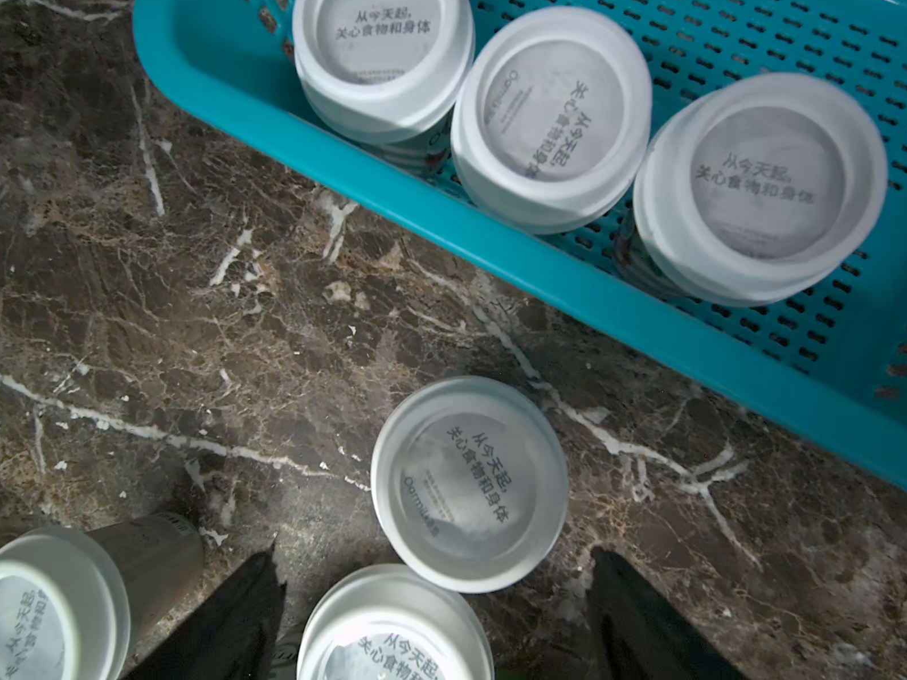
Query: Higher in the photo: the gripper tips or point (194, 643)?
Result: The gripper tips are higher in the photo.
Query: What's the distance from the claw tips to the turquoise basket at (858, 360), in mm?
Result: 232 mm in a straight line.
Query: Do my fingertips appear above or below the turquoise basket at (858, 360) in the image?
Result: In the image, the fingertips are below the turquoise basket at (858, 360).
